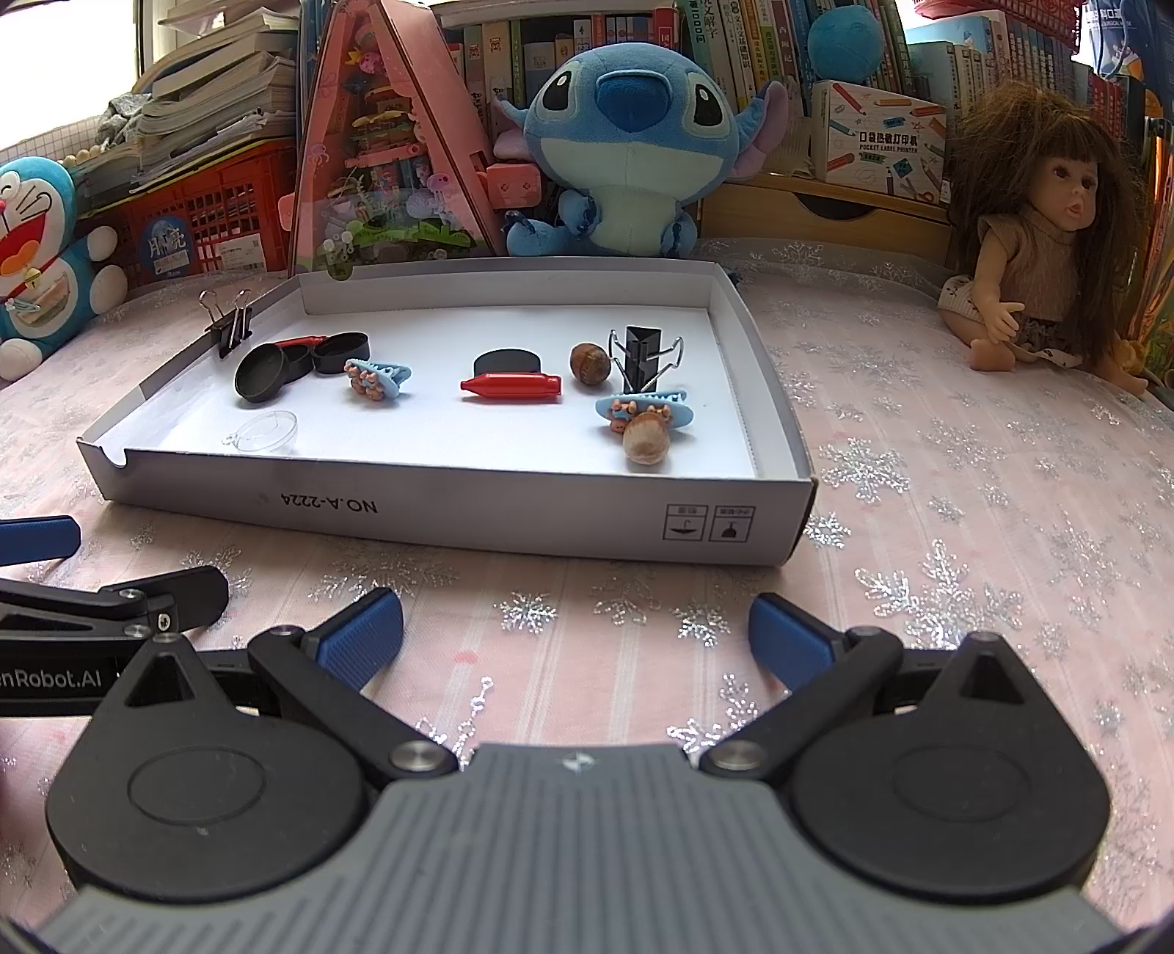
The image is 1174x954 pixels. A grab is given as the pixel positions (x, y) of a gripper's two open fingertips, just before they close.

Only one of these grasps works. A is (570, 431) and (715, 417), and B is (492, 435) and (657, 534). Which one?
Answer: A

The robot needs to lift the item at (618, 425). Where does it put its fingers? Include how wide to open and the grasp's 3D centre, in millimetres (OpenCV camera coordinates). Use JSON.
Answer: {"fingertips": [[562, 407], [727, 451]], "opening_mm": 73, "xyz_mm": [25, -16, 225]}

